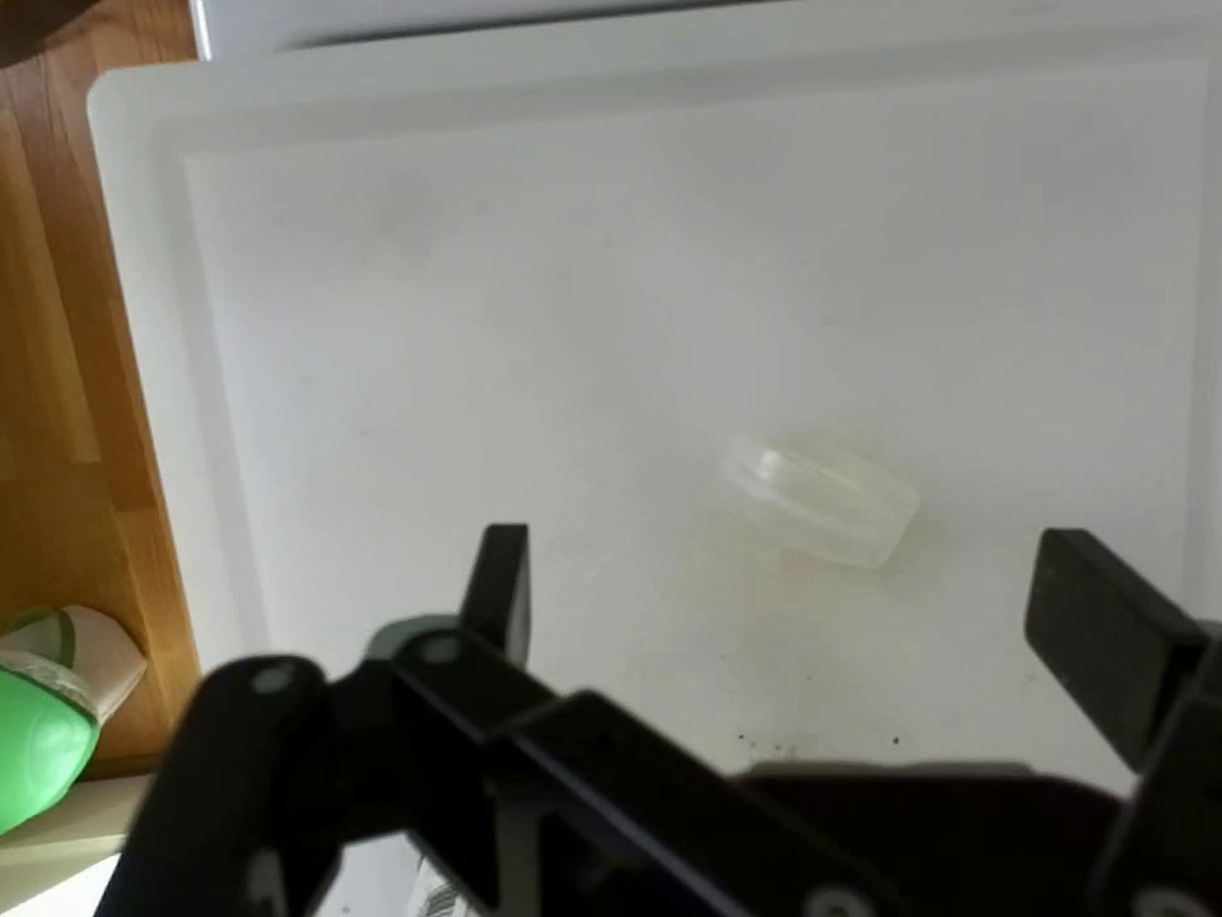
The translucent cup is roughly 3.0 centimeters across.
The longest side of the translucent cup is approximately 5.2 centimeters.
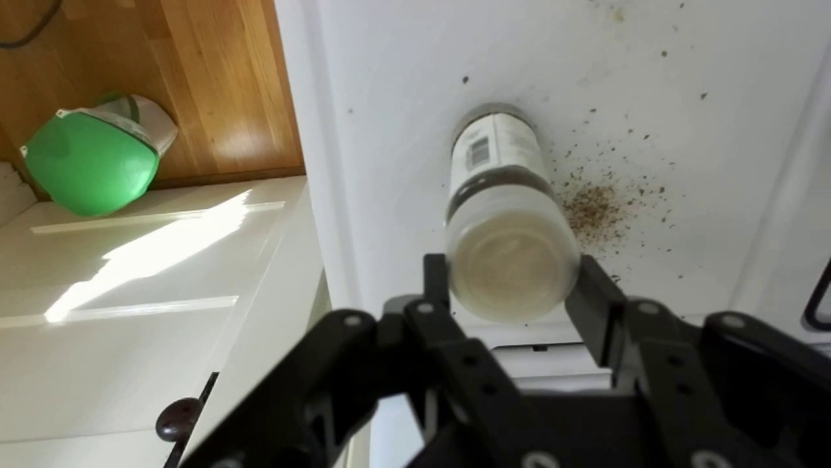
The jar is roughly 4.0 centimeters across.
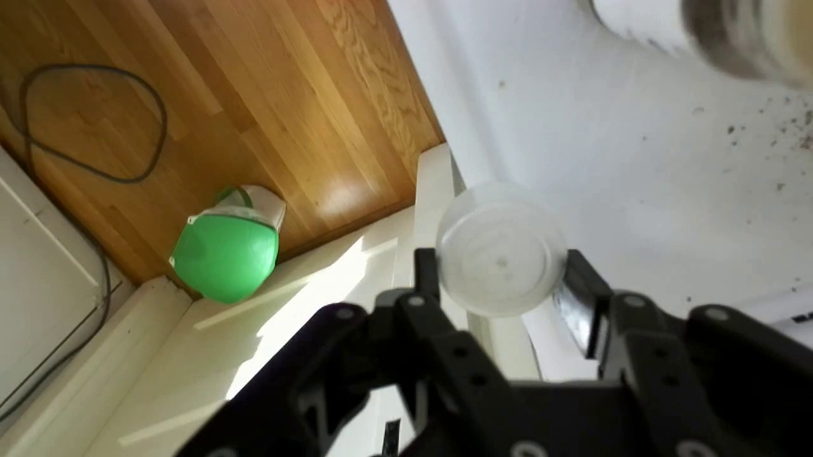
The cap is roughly 4.3 centimeters across.
